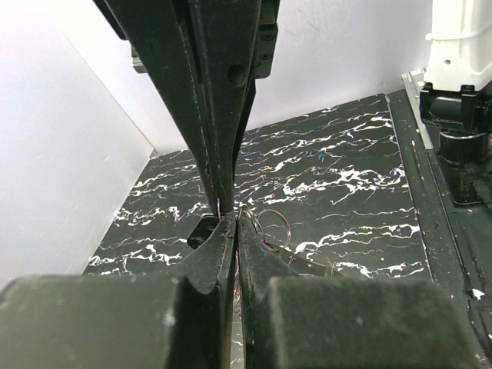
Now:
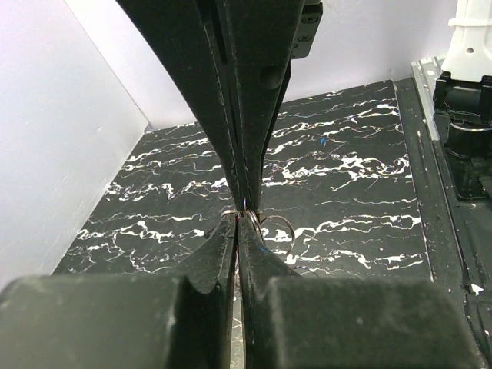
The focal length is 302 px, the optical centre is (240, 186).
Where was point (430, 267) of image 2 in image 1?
[431, 274]
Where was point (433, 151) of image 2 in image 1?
[428, 159]
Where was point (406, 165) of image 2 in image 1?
[402, 175]
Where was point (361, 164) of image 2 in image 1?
[359, 176]
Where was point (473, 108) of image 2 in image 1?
[455, 116]
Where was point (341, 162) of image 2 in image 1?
[339, 176]
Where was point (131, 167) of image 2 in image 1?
[138, 192]
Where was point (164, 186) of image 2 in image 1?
[170, 209]
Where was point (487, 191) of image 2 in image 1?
[481, 196]
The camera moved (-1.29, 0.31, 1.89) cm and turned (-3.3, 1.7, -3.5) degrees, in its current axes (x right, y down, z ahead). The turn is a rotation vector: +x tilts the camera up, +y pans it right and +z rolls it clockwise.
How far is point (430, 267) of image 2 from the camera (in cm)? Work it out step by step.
Match in image 1: (431, 274)
Lens distortion: small
With the camera's turn undone = (431, 274) rotated by (3.3, -1.7, 3.5) degrees = (411, 265)
Parallax in x = 411 − 430 = -19 px
Pixels from centre = 411 − 240 = 171 px
Depth = (focal length × move right − pixels from centre × move ahead) ÷ parallax = (302 × (-1.29) − 171 × 1.89) ÷ (-19) = (-389.58 − 323.19) ÷ (-19) = -712.77 ÷ (-19) = 37.5 cm
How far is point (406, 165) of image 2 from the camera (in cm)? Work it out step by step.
Match in image 1: (402, 175)
Lens distortion: small
With the camera's turn undone = (402, 175) rotated by (3.3, -1.7, 3.5) degrees = (392, 167)
Parallax in x = 392 − 406 = -14 px
Pixels from centre = 392 − 240 = 152 px
Depth = (focal length × move right − pixels from centre × move ahead) ÷ parallax = (302 × (-1.29) − 152 × 1.89) ÷ (-14) = (-389.58 − 287.28) ÷ (-14) = -676.86 ÷ (-14) = 48.3 cm
